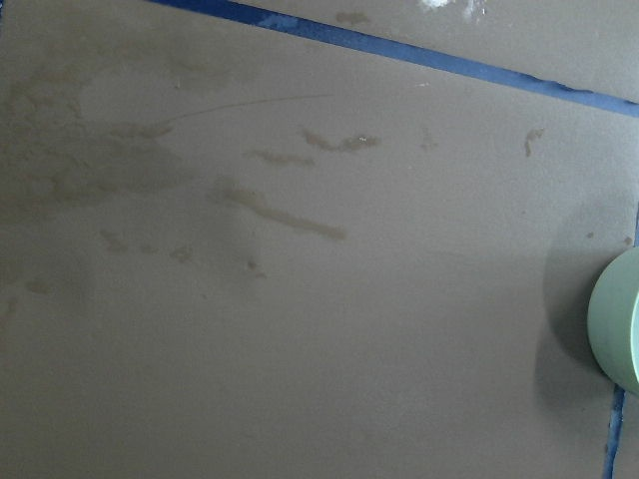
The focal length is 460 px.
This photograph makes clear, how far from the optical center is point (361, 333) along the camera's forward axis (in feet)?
0.880

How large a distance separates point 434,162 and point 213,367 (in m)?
0.172

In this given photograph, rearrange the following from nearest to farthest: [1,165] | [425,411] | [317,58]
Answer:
[1,165]
[317,58]
[425,411]

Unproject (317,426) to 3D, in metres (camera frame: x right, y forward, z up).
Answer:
(-0.002, 0.264, -0.105)

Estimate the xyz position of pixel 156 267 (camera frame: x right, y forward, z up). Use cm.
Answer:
(-8.5, 24.1, -1.3)

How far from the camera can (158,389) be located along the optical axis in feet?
0.798

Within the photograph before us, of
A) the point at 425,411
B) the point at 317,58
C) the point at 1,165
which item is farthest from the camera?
the point at 425,411

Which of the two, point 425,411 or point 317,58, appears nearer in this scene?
point 317,58

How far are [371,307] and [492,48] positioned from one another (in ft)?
0.571

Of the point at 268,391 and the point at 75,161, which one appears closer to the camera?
the point at 75,161

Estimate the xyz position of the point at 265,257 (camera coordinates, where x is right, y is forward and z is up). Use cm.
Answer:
(-3.0, 25.4, -0.9)

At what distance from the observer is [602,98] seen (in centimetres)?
30.2

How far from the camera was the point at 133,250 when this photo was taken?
23.9 centimetres

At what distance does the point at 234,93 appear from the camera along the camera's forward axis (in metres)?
0.248

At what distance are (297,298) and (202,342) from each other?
5.6 cm

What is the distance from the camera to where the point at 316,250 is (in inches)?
10.27

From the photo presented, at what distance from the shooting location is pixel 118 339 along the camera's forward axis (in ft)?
0.781

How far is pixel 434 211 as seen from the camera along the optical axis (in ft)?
0.908

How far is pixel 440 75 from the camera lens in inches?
10.85

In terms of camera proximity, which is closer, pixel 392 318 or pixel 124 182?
pixel 124 182

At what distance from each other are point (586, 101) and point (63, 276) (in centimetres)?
32.7

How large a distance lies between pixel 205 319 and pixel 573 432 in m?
0.249

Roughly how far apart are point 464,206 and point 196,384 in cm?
18.5
